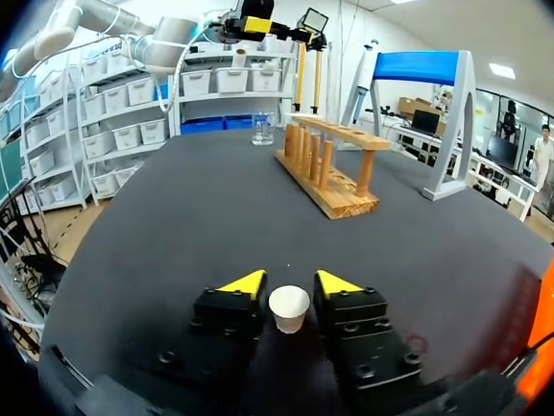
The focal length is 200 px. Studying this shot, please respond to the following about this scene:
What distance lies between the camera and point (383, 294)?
121mm

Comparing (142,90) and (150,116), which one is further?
(150,116)

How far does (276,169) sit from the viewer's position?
34.3cm

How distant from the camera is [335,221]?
0.674 feet

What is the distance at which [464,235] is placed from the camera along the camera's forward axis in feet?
0.54

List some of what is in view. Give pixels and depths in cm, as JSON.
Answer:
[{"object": "stopper", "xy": [289, 307], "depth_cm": 8.7}]

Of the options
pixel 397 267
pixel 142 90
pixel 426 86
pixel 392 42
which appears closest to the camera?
pixel 397 267

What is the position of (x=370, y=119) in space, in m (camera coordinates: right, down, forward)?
(1.143, -1.096, 2.150)

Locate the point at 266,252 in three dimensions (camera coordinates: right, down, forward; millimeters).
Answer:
(-9, 37, 166)

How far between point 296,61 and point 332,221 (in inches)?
78.01

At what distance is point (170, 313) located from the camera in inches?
4.23

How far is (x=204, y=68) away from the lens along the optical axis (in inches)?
68.17

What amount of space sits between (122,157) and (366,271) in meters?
2.61

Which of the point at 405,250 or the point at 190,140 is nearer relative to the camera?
the point at 405,250

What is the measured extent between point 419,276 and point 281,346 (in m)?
0.12

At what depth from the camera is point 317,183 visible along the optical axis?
0.26 meters

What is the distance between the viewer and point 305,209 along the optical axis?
227 millimetres

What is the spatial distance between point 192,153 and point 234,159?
137 millimetres
